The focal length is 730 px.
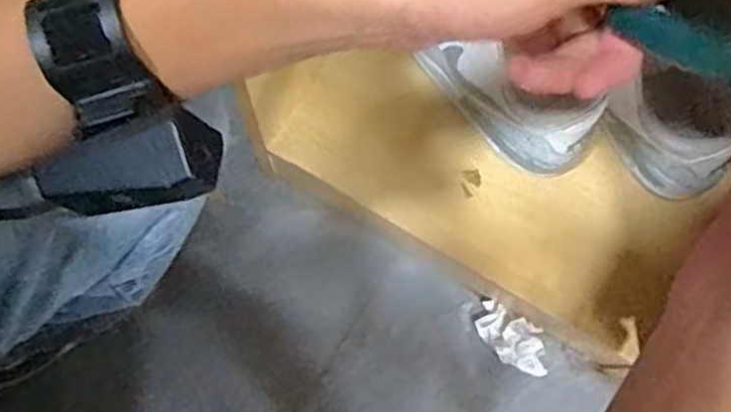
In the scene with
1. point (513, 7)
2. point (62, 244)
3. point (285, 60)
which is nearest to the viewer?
point (513, 7)

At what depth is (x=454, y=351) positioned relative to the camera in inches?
28.74

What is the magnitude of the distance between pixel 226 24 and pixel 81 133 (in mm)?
75

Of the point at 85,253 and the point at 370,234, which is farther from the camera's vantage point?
the point at 370,234

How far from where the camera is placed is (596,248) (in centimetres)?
65.1

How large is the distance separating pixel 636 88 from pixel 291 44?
1.271 ft

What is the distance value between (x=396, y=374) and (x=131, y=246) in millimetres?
401

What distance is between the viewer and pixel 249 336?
28.50 inches

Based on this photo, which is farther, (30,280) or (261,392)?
(261,392)

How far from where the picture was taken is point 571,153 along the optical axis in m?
0.62

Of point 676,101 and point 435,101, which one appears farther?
point 435,101

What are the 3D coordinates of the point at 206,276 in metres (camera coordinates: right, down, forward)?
(-0.159, 0.071, 0.731)

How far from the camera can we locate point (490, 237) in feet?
2.16

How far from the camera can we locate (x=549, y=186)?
2.179 feet

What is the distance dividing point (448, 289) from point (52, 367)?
385 millimetres

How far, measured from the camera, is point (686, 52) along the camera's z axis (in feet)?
0.90

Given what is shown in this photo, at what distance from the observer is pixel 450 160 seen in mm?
670

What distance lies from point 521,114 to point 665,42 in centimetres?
32.9

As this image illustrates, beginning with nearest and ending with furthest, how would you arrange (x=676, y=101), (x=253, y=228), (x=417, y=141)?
(x=676, y=101) < (x=417, y=141) < (x=253, y=228)

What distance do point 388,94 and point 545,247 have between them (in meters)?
0.20

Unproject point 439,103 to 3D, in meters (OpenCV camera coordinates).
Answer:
(0.069, -0.094, 0.679)

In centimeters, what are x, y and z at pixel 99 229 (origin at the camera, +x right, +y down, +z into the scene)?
(-13.1, 1.2, 36.0)

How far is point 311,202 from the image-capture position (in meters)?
0.76
